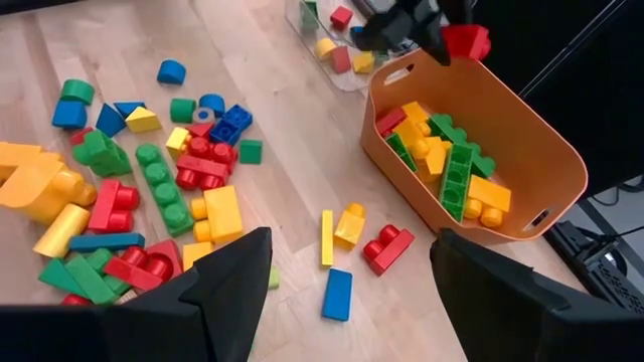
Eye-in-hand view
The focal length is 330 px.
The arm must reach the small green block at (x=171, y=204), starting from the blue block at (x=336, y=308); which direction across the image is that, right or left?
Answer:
left
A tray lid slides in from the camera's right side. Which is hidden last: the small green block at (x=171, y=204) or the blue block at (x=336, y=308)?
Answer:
the small green block
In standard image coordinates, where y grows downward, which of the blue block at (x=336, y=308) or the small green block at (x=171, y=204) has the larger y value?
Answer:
the blue block
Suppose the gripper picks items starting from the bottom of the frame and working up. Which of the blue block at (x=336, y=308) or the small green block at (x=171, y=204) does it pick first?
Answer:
the blue block
